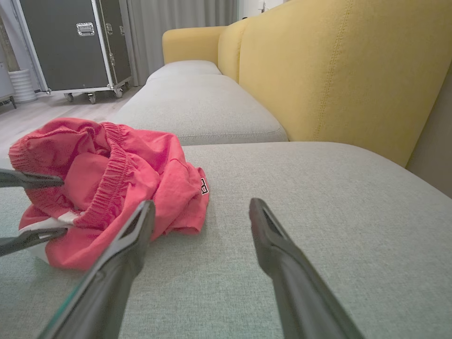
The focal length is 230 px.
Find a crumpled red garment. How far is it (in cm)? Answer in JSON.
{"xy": [108, 173], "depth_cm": 20.7}
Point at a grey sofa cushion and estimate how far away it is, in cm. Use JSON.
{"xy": [321, 212], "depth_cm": 26.4}
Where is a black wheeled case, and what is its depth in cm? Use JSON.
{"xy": [76, 42], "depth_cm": 220.2}
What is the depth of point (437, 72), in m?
0.500
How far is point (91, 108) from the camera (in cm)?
235.2
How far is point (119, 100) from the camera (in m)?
2.561
